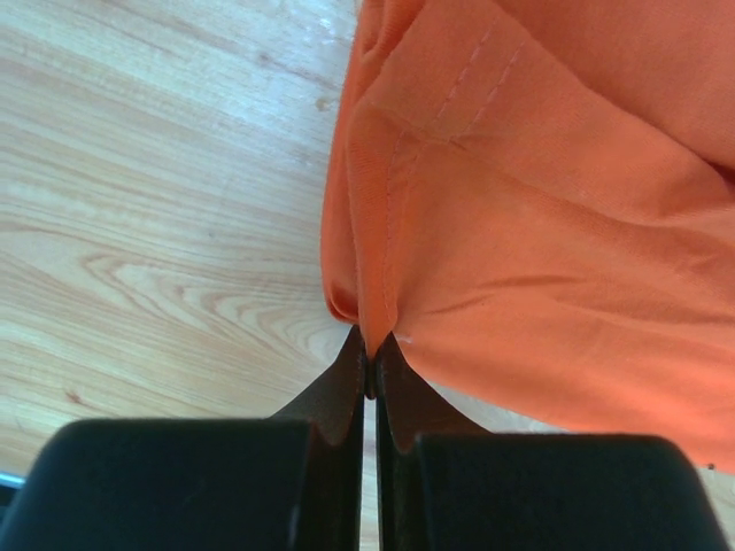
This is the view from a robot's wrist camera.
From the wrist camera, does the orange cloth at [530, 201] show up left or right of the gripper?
I'm going with right.
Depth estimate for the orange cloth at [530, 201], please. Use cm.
12.1 centimeters from the camera.
